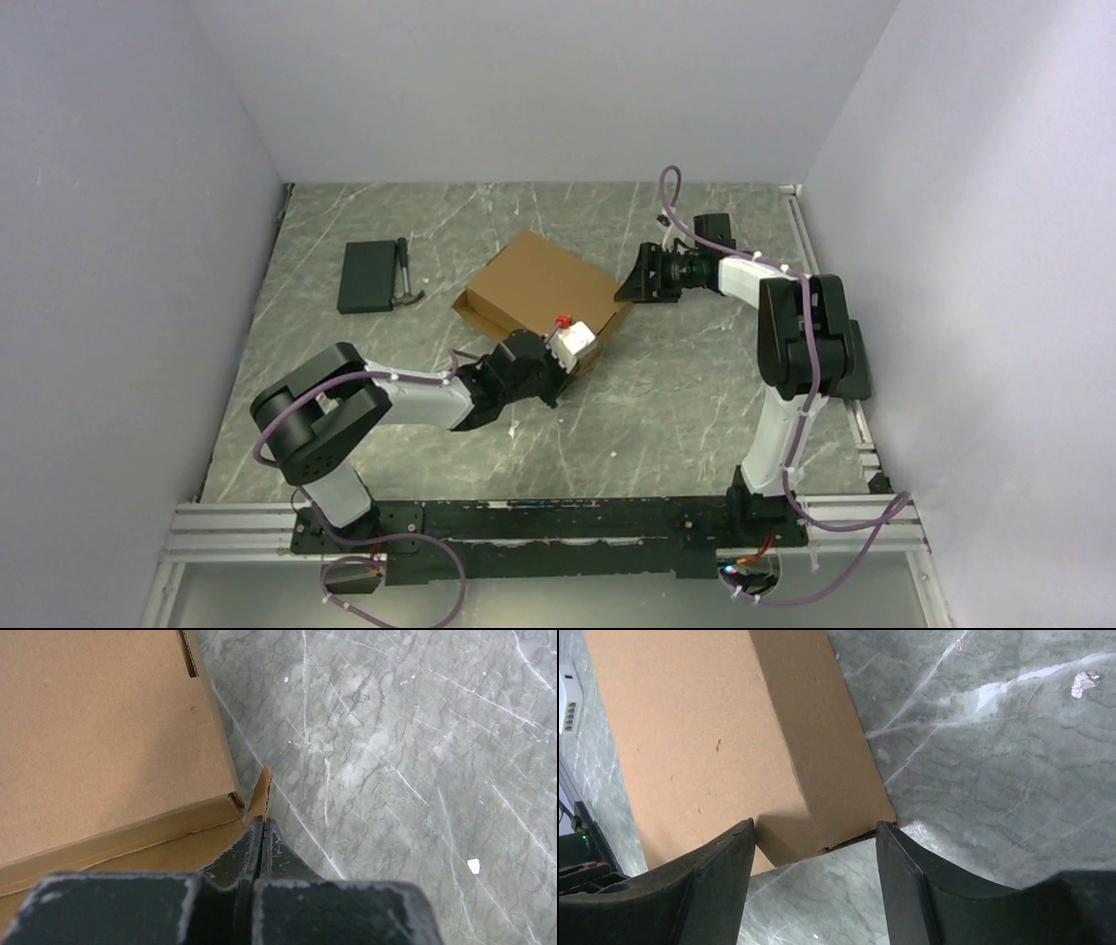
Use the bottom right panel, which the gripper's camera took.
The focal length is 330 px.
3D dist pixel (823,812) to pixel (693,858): 2.1 inches.
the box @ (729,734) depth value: 5.9 inches.
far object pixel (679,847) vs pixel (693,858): Pixel (679,847).
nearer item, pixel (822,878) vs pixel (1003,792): Pixel (1003,792).
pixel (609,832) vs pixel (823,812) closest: Pixel (823,812).
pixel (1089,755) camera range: 4.7 inches.
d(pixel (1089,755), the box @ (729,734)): 5.7 inches.
